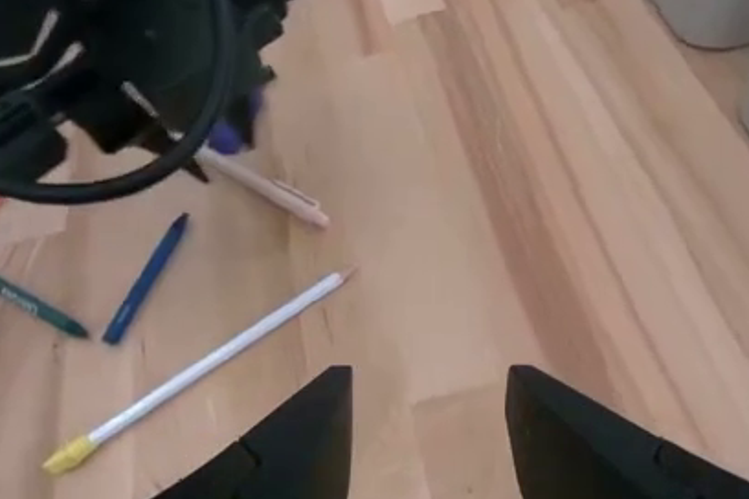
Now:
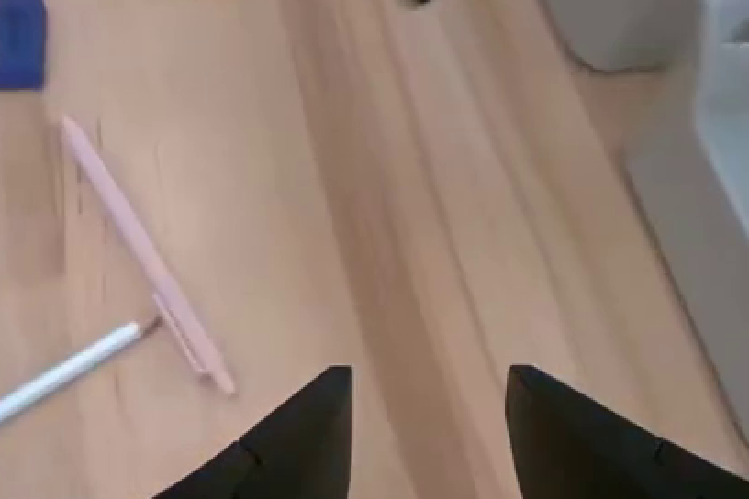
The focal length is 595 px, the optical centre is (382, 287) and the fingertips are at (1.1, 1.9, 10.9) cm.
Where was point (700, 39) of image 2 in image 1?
out of view
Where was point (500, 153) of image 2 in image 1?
[622, 128]
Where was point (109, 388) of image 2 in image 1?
[319, 317]
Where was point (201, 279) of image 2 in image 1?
[382, 244]
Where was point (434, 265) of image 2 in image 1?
[568, 220]
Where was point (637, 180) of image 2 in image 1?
out of view
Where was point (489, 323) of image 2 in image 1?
[619, 261]
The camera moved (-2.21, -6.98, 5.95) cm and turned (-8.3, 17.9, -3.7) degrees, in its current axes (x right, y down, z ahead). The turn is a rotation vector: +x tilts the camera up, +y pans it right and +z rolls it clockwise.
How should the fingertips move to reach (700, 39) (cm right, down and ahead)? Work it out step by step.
Same point in image 1: out of view, so can't triangulate
Estimated depth ≈ 23.0 cm
Right of the camera ≈ 12.4 cm
Down from the camera ≈ -9.7 cm
Offset = (right, down, depth) - fingertips = (12.4, -9.7, 23.0) - (1.1, 1.9, 10.9) = (11.3, -11.6, 12.1) cm
Would closing now pinch that exact spot? no
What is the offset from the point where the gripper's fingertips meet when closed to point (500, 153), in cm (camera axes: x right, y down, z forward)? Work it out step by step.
Same point in image 1: (622, 128)
Lens distortion: small
Without the rotation = (622, 128) rotated by (8.3, -17.9, 3.7) degrees = (442, 57)
Disparity in y = 57 - 153 = -96 px
Pixels from centre = 57 - 287 = -230 px
Depth = (focal length · move down - pixels from centre · move ahead) / disparity = (595 · (-6.98) - (-230) · 5.95) / (-96) = (-4153.1 - (-1368.5)) / (-96) = -2784.6 / (-96) = 29.0 cm
Right of the camera = (x - centre x) · depth / focal length = (500 - 382) · 29.0 / 595 = 5.8 cm
Down from the camera = (y - centre y) · depth / focal length = (153 - 287) · 29.0 / 595 = -6.5 cm
Offset = (right, down, depth) - fingertips = (5.8, -6.5, 29.0) - (1.1, 1.9, 10.9) = (4.7, -8.4, 18.1) cm
Would closing now pinch that exact spot? no
